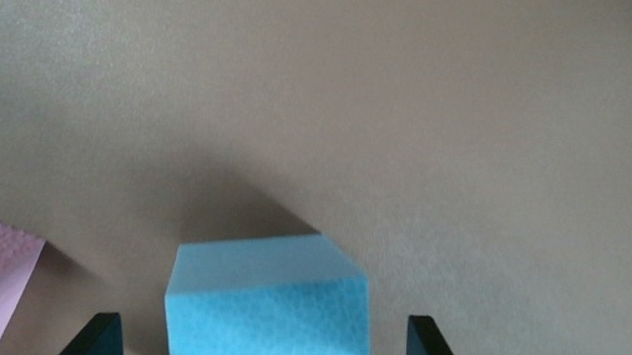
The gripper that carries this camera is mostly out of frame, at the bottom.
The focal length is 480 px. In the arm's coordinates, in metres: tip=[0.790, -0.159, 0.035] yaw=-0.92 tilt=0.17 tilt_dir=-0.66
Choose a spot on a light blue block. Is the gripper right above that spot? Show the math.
Light blue block: at (267, 315)
Where the gripper would land: (264, 342)
Offset right in the image ~ -0.001 m
Offset up in the image ~ 0.018 m
Image right, in the arm's axes = (cos(yaw), sin(yaw)) = (cos(-0.92), sin(-0.92)) = (0.606, -0.796)
Image up, in the arm's axes = (-sin(yaw), cos(yaw)) = (0.796, 0.606)
Move = offset right * image right + offset up * image up = -0.001 * (0.606, -0.796) + 0.018 * (0.796, 0.606) = (0.014, 0.012) m
Target = tip + move = (0.790, -0.159) + (0.014, 0.012) = (0.804, -0.147) m
Length of the move = sqrt(0.014**2 + 0.012**2) = 0.018 m
Lined up (within 0.02 m)? 0.018 < 0.02, so yes
